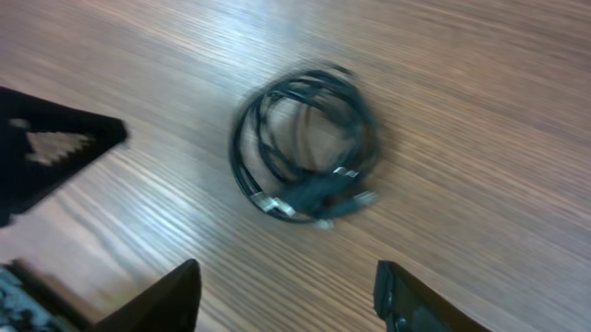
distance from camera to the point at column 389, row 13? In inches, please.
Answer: 9.8 inches
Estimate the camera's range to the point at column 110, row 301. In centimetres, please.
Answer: 36.1 centimetres
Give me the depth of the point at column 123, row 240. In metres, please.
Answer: 0.350 metres
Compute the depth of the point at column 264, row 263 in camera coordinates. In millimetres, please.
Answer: 293 millimetres
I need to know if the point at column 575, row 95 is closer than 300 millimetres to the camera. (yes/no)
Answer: yes
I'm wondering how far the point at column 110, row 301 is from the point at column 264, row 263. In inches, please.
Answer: 8.5 inches
